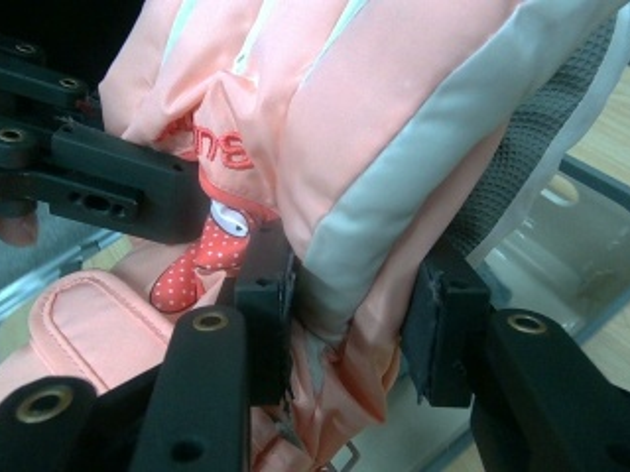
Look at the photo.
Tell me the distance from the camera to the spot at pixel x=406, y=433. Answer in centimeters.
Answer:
The spot at pixel x=406, y=433 sits about 27 cm away.
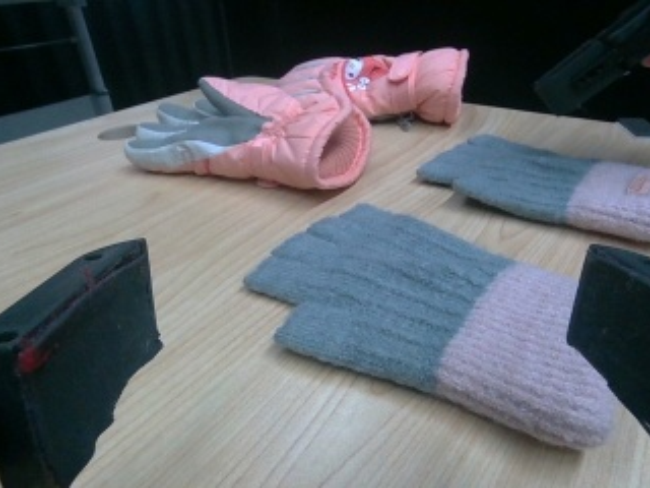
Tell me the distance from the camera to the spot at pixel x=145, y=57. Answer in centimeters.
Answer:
The spot at pixel x=145, y=57 sits about 112 cm away.
